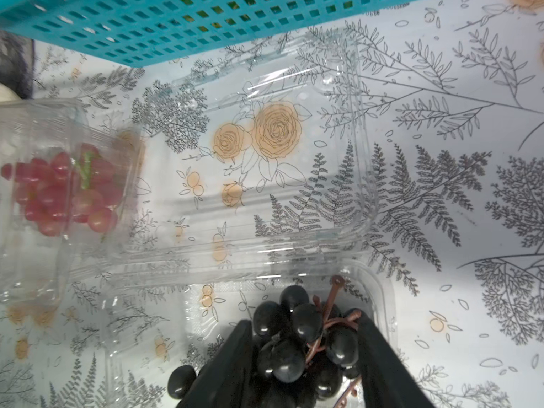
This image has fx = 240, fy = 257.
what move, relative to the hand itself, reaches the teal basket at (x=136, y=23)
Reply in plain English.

Approximately 113 mm to the left, 113 mm up and 128 mm forward.

